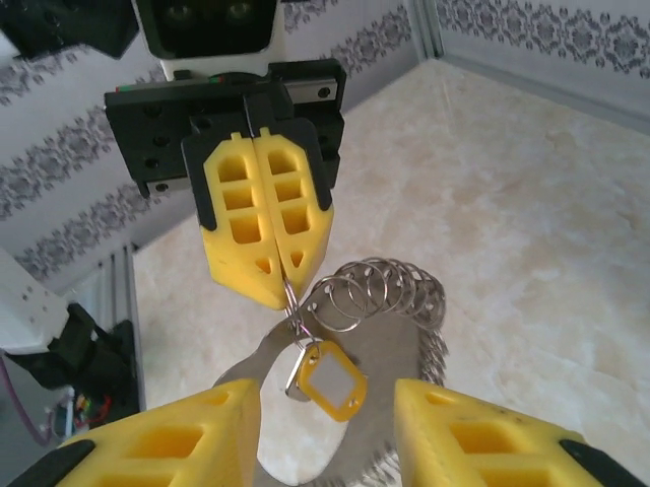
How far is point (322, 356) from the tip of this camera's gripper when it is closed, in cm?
6.0

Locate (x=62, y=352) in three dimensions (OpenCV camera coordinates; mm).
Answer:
(-305, 122, 458)

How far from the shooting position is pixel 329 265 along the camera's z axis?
1.791 ft

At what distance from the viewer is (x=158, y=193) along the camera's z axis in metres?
0.194

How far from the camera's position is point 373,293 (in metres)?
0.167

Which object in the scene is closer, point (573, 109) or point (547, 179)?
point (547, 179)

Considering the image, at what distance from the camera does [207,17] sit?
0.127 m

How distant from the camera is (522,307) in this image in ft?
1.319

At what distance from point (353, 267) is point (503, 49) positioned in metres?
0.663

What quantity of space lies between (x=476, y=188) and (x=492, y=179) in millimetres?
24

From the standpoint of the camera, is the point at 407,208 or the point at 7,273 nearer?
the point at 7,273

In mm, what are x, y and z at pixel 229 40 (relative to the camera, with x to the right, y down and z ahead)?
(-33, -72, 138)

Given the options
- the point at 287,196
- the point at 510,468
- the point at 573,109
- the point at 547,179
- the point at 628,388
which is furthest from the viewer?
the point at 573,109

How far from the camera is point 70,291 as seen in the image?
772mm

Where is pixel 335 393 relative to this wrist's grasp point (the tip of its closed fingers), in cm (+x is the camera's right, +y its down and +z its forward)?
(0.4, 2.3, 6.7)

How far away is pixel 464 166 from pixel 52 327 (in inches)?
21.96

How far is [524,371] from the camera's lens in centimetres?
36.4

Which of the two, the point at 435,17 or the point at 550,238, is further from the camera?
the point at 435,17

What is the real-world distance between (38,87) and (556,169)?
74.5cm

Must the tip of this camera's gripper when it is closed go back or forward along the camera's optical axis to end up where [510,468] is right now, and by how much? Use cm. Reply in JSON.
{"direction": "back", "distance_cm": 3.5}

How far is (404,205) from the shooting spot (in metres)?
0.561

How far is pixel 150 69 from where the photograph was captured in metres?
0.648

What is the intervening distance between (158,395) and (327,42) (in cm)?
65.7

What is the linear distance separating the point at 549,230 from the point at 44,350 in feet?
1.918

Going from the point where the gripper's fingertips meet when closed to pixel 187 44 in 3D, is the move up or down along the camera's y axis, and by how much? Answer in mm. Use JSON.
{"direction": "up", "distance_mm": 104}

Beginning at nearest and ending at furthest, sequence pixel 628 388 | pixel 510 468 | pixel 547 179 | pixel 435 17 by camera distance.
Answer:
1. pixel 510 468
2. pixel 628 388
3. pixel 547 179
4. pixel 435 17

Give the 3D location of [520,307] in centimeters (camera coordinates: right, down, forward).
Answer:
(19.8, 6.1, 40.3)
